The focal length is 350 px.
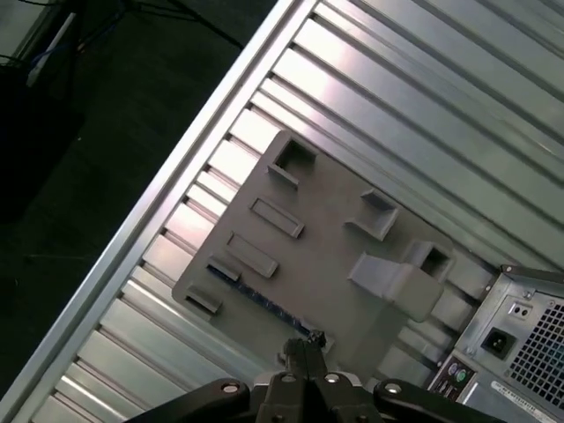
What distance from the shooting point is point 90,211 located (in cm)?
115.6

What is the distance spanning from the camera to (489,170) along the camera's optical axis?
0.368m

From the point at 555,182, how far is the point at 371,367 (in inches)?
10.96

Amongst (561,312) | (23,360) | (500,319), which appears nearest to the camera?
(561,312)

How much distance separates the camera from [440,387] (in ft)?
1.105

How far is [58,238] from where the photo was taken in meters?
1.153

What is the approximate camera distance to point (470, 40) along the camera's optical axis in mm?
371

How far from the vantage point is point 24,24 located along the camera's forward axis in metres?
1.053

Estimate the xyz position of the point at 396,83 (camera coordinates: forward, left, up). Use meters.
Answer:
(0.370, -0.123, 0.142)

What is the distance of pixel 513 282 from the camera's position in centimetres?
35.3

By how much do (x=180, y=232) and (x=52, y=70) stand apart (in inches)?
42.66

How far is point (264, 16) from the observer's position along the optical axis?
3.895 feet

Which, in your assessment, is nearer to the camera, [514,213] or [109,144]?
[514,213]

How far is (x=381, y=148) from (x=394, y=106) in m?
0.048

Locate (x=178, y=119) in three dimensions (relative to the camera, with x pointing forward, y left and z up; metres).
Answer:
(1.169, 0.343, 0.325)

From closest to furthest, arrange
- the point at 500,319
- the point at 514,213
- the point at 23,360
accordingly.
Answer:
the point at 500,319 → the point at 514,213 → the point at 23,360

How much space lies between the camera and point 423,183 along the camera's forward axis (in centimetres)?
36.7

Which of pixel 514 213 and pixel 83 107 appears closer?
pixel 514 213

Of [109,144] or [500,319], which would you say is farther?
[109,144]

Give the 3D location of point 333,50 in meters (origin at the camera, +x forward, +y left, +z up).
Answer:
(0.371, -0.056, 0.177)

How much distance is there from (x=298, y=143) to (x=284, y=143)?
0.042ft

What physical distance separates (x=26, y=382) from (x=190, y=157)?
0.284 meters

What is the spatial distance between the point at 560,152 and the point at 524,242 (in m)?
0.105
